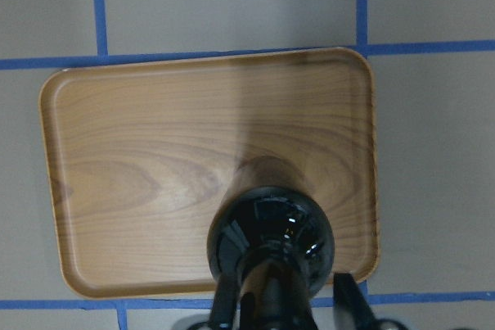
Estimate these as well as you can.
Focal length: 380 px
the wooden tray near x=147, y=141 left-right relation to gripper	left
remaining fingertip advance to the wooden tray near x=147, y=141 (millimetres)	210
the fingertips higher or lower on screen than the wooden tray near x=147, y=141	lower
